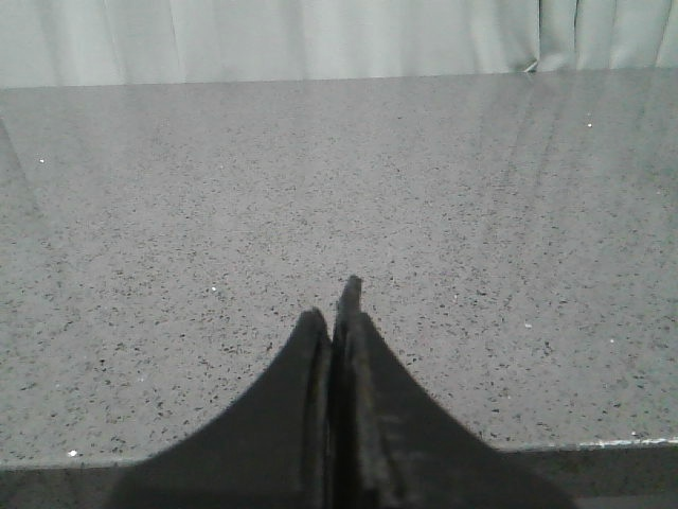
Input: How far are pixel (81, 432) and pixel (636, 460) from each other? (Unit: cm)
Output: 25.5cm.
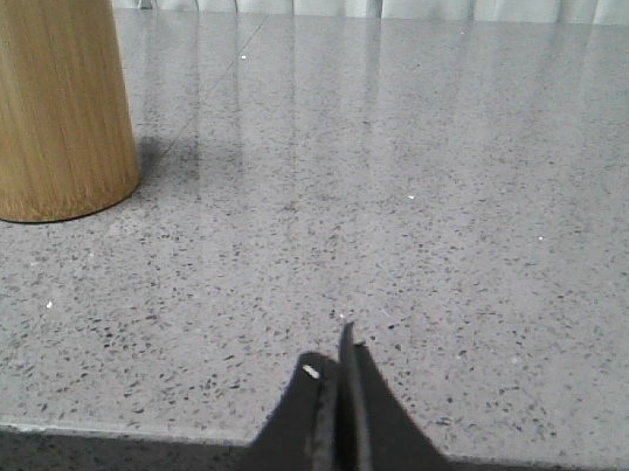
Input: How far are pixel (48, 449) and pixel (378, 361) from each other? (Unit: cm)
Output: 11.0cm.
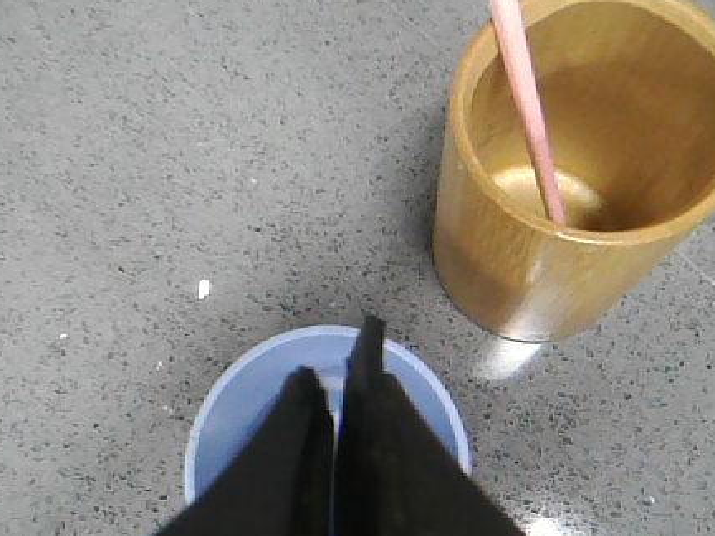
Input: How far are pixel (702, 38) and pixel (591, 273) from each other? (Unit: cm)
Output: 7.1cm.
